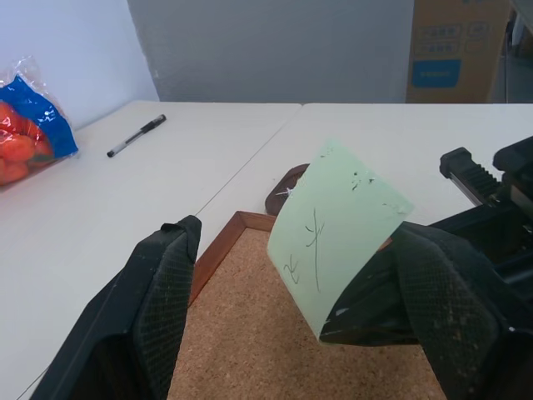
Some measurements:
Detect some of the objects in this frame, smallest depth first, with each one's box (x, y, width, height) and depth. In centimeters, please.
1. cork board: [168, 224, 278, 176]; 19.5 cm
2. dark brown object: [265, 163, 44, 53]; 30.3 cm
3. bag of orange fruit: [0, 58, 77, 128]; 46.7 cm
4. black pen: [107, 114, 60, 44]; 57.2 cm

